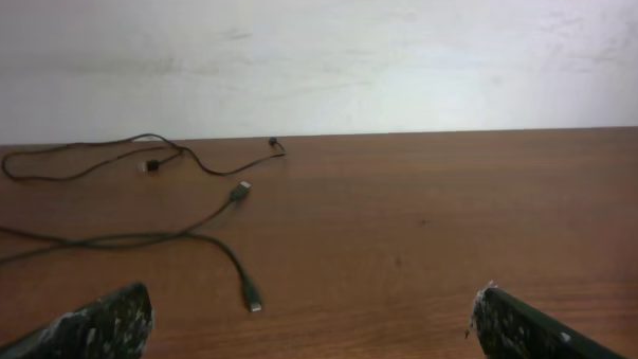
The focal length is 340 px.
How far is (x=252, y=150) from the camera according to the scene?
576mm

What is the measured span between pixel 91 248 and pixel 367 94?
46.5 cm

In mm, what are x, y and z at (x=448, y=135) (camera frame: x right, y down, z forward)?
(243, -84, 645)

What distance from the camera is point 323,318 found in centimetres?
29.1

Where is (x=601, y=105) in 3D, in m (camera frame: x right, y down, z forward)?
(0.553, -0.145, 0.662)

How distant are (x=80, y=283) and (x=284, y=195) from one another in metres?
0.238

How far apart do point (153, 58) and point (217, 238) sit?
339 mm

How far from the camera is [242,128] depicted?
0.615 m

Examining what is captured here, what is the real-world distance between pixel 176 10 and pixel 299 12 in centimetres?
18.5

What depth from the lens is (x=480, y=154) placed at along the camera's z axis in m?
0.573

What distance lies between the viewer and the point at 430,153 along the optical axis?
1.887ft

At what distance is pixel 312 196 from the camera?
0.457 metres

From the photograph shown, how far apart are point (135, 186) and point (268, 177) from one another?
18.1 centimetres

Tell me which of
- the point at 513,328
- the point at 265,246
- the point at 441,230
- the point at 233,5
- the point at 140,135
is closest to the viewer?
the point at 513,328

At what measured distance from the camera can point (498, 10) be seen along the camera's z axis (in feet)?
1.828

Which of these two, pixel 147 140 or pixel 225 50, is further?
pixel 147 140

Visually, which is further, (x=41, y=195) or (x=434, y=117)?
(x=434, y=117)

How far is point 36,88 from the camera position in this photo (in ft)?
1.796

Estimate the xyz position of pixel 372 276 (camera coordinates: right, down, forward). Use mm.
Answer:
(52, 95, 333)

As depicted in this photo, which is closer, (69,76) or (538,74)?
(69,76)

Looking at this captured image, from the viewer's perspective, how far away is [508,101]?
0.638 meters

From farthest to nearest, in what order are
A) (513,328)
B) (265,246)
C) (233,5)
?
(233,5) > (265,246) > (513,328)

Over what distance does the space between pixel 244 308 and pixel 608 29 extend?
74.1 centimetres
